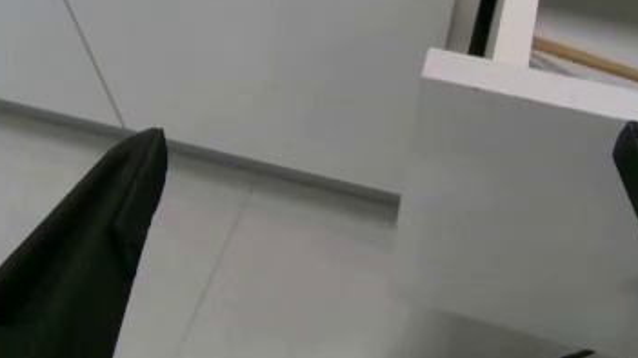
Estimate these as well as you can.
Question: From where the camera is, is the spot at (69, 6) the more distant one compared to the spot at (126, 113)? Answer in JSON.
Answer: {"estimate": false}

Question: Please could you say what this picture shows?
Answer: It shows an open white drawer beside pale cabinet fronts and a light tiled floor, with dark gripper fingers at the edges.

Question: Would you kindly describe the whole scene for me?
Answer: The view is tilted and looks down at pale cabinet fronts above a light tiled floor. On the right, a white drawer is pulled open, with a thin tan, stick-like item partly visible inside. Dark gripper fingers show at the left and right edges.

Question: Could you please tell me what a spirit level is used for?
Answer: A spirit level is used to check whether a surface is perfectly horizontal or vertical.

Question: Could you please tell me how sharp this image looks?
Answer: The image is a little soft and blurry, with few fine details visible.

